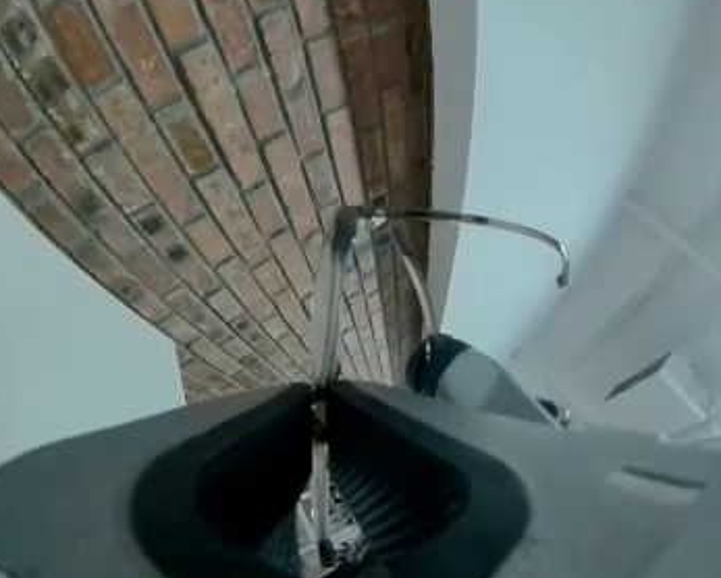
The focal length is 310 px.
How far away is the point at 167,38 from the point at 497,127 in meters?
0.525

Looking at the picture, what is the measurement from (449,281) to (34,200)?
90.1cm

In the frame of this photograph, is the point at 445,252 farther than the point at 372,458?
Yes

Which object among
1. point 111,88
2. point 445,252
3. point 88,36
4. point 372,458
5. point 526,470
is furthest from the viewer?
point 445,252

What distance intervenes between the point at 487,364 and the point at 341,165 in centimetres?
53.1

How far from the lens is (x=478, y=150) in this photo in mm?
504

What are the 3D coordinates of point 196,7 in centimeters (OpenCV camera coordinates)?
(-19.0, -33.1, 24.9)

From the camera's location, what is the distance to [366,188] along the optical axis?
25.34 inches

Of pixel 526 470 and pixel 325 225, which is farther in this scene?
pixel 325 225

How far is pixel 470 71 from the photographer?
1.248 feet

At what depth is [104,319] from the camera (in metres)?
0.424

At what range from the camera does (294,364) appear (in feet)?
3.513

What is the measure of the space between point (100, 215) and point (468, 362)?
0.510 metres

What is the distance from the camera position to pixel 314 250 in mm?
696

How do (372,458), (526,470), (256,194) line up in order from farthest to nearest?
(256,194) → (372,458) → (526,470)

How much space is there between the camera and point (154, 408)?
47.2 centimetres

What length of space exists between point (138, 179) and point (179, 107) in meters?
0.124

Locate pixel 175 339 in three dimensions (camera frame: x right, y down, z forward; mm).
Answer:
(-421, 130, 655)

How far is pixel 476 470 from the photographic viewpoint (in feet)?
0.206

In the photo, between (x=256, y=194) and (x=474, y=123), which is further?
(x=256, y=194)

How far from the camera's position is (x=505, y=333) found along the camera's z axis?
163.5cm

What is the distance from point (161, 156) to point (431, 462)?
0.472 m

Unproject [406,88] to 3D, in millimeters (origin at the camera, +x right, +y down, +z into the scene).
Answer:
(93, -366, 506)
